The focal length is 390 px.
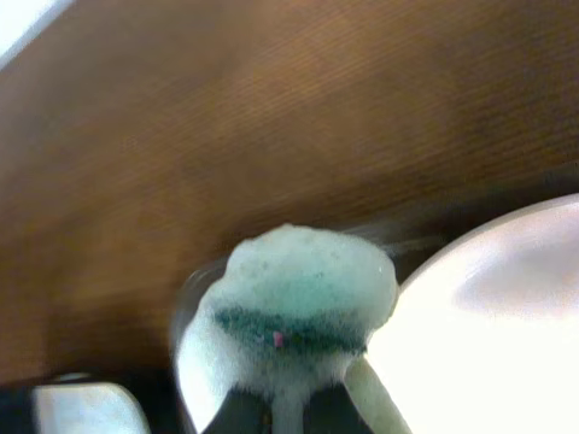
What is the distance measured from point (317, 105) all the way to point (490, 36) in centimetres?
7.1

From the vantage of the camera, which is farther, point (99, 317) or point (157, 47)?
point (99, 317)

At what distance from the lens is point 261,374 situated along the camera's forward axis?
0.072 meters

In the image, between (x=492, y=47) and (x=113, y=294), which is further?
(x=113, y=294)

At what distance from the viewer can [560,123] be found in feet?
0.425

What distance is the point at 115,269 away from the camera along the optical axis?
0.250 m

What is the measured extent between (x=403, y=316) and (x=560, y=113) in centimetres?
9.1

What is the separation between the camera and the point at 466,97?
0.145 meters

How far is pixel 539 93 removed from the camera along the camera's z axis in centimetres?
13.3

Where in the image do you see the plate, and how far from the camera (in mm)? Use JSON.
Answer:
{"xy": [545, 314], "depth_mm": 131}

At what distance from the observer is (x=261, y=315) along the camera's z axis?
0.087 meters

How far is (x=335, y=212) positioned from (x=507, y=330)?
79 mm

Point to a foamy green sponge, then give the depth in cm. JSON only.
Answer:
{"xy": [299, 301], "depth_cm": 8.7}

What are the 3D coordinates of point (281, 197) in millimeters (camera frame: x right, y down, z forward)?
(-4, -9, 186)

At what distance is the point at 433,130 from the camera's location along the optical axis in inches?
5.93

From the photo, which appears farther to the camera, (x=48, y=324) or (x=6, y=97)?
(x=6, y=97)

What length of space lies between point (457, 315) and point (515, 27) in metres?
0.106

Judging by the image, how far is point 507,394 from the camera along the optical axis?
13.8 cm

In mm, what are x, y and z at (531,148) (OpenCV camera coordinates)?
(84, -24, 134)
